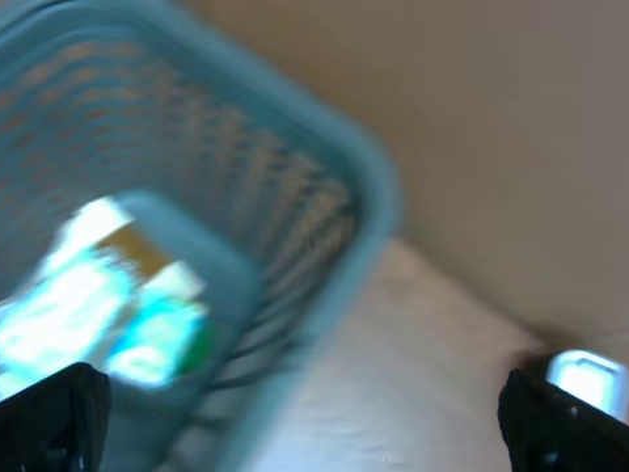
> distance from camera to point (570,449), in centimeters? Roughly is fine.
7cm.
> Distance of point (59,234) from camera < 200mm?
No.
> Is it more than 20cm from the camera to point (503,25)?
Yes.
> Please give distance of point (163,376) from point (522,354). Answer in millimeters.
504mm.
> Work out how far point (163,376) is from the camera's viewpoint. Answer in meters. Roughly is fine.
0.34m.
